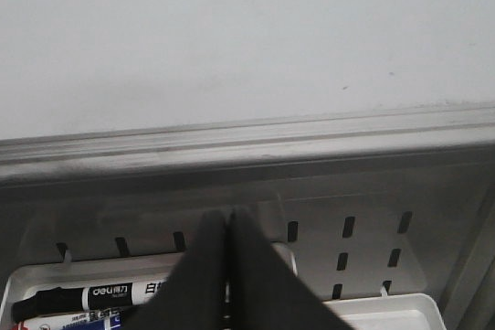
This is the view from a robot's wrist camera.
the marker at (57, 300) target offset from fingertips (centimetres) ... 11 to the left; 15 down; 14 forward
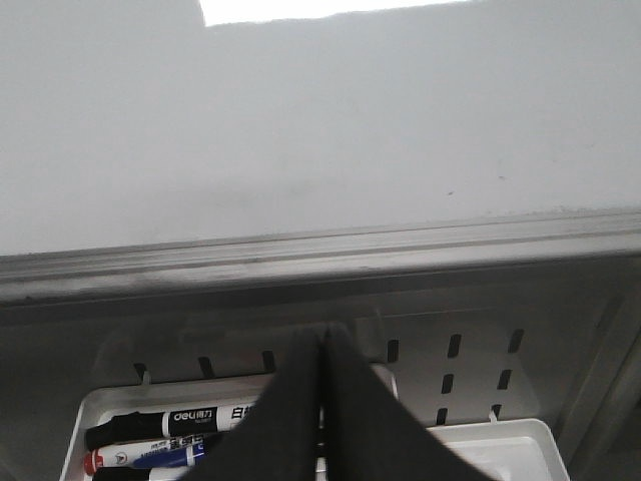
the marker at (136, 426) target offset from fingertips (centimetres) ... 11 to the left; 15 down; 14 forward
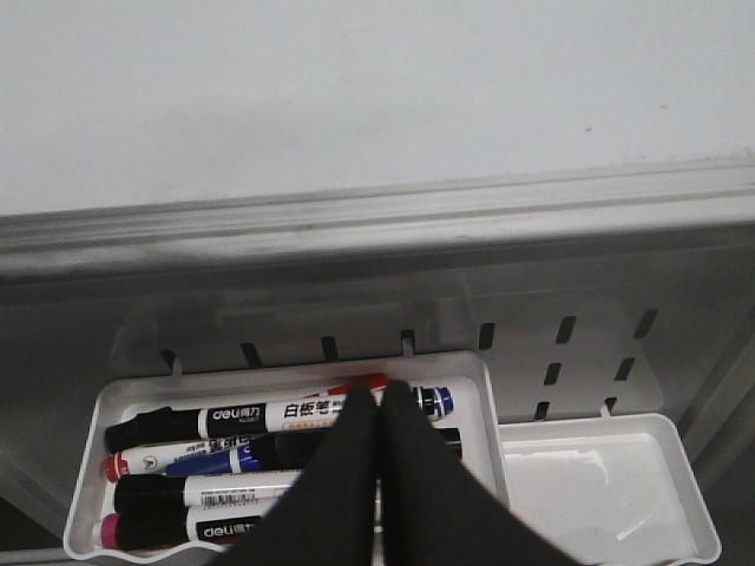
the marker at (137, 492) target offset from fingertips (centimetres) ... 11 to the left; 12 down; 12 forward
